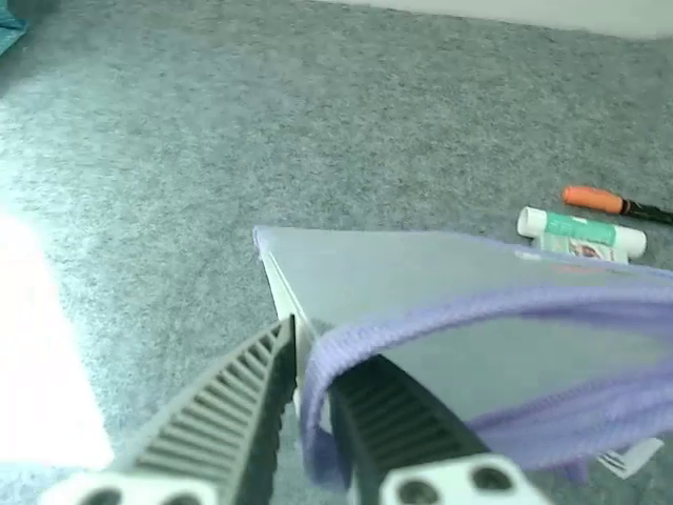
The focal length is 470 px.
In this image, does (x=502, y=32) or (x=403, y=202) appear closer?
(x=403, y=202)

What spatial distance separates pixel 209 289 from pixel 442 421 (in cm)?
23.3

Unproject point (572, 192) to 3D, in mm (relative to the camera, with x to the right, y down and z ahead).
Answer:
(176, -44, 353)

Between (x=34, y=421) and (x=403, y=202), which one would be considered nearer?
(x=34, y=421)

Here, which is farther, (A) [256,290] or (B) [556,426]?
(A) [256,290]

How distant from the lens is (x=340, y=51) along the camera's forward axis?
428 mm

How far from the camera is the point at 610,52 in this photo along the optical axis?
1.510 feet

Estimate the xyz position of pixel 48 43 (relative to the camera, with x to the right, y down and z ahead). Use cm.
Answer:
(-24.3, -17.7, 40.3)

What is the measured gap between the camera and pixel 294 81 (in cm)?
40.3

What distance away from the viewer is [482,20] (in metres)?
0.468

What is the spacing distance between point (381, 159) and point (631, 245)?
18.4 cm

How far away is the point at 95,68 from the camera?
15.44 inches

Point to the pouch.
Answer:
(463,278)

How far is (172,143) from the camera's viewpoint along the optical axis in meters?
0.359

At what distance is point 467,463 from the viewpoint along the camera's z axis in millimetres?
78

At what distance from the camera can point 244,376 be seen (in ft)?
0.335

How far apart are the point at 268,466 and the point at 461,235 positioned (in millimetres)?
249
